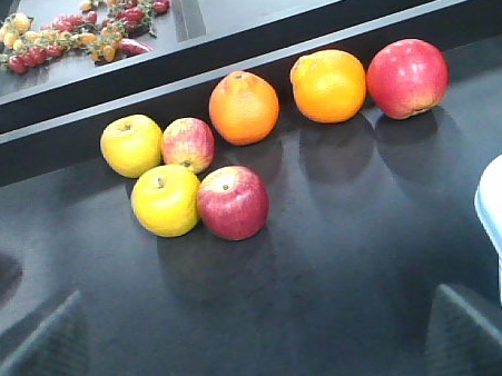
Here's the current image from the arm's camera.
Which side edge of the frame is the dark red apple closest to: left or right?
Right
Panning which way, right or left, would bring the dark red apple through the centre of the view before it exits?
Right
